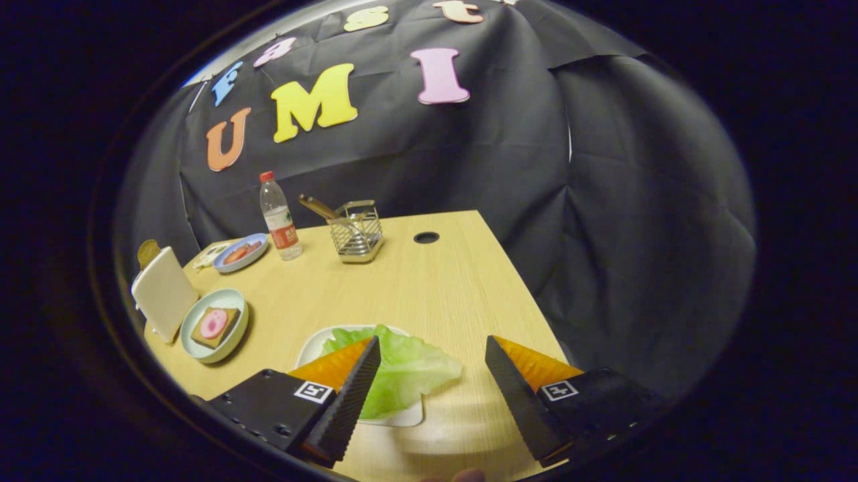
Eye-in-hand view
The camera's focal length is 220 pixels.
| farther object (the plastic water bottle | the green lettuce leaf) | the plastic water bottle |
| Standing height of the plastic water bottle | 22.8 cm |
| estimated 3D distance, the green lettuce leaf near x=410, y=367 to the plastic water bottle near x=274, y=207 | 44.8 cm |
